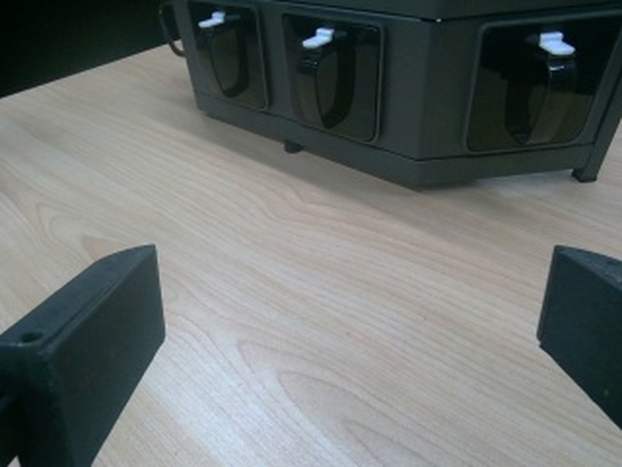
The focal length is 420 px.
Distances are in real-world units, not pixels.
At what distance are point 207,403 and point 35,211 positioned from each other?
0.25m

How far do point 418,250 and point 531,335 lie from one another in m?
0.09

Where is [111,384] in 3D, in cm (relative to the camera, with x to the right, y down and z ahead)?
(-3.6, 2.7, 7.6)

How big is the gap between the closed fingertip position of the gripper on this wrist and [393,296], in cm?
16.0

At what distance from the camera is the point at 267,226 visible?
32.6 cm

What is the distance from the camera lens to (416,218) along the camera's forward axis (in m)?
0.32

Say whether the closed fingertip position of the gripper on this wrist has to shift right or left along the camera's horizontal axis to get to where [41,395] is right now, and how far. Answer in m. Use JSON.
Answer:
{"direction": "left", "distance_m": 0.048}

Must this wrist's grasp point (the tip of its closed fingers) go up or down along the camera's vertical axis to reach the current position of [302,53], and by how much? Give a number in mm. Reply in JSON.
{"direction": "up", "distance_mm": 137}

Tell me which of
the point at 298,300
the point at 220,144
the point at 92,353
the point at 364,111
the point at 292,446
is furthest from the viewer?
the point at 220,144

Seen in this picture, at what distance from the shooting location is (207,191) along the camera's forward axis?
36.9 centimetres

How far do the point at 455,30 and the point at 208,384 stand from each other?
0.26m

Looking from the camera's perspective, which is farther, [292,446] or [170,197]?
[170,197]

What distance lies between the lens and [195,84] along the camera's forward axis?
0.47m

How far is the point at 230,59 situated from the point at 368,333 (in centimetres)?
28.1

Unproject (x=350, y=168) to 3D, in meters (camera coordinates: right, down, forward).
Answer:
(0.036, -0.059, 0.385)

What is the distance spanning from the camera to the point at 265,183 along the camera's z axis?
37.4 centimetres

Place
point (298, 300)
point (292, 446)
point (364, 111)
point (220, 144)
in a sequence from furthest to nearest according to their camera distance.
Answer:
point (220, 144)
point (364, 111)
point (298, 300)
point (292, 446)

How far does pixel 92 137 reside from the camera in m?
0.47

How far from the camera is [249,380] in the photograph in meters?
0.22

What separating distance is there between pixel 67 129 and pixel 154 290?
0.48m

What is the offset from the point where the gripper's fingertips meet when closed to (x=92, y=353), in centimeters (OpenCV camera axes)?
(-4.5, 1.3, -4.3)

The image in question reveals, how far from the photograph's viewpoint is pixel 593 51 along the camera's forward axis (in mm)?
277

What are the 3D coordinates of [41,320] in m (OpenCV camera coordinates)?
(-0.043, 0.014, 0.067)

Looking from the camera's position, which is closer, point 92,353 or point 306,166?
point 92,353

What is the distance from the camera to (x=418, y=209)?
0.33 m

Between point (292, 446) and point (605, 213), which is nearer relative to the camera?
point (292, 446)

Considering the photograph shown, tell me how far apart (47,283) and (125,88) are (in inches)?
15.24
